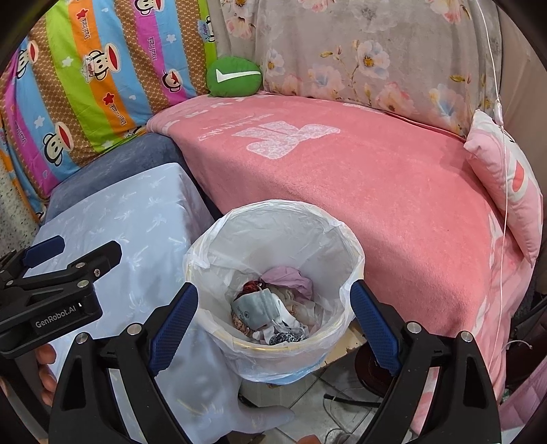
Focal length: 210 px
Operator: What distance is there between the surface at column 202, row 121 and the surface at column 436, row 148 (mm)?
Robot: 816 millimeters.
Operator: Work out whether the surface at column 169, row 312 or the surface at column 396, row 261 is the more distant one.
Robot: The surface at column 396, row 261.
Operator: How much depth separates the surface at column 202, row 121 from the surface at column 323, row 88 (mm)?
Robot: 144 millimeters.
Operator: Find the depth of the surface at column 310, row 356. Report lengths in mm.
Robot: 206 millimeters.
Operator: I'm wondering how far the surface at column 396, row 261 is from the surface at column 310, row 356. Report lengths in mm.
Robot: 178 millimeters.
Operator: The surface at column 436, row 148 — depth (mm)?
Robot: 461 millimeters.
